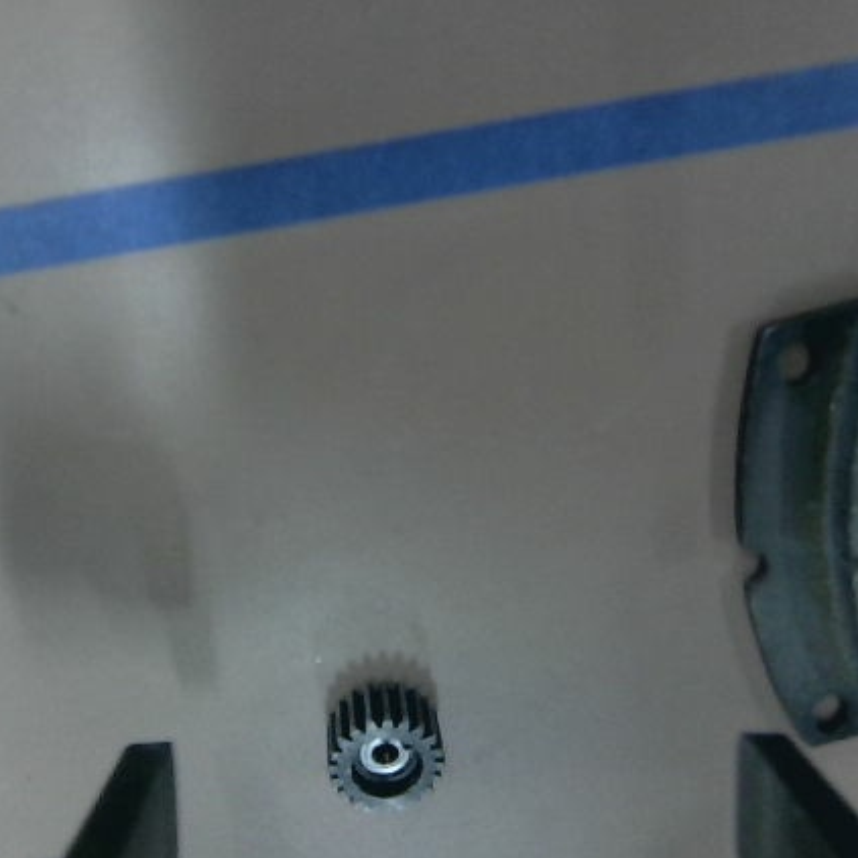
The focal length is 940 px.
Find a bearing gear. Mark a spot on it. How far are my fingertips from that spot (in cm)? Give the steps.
Where the fingertips would meet: pixel (450, 760), depth ≈ 16.0 cm
Bearing gear: pixel (383, 728), depth ≈ 17.1 cm
Forward = object depth - fingertip depth = 17.1 - 16.0 = 1.1 cm
Right of the fingertips ≈ -1.1 cm
Down from the fingertips ≈ -0.2 cm
Straight-line distance = √(forward² + right² + down²) = √(1.1² + (-1.1)² + (-0.2)²) = 1.6 cm
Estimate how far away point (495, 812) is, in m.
0.193
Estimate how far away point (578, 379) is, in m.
0.161
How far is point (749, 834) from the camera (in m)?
0.142
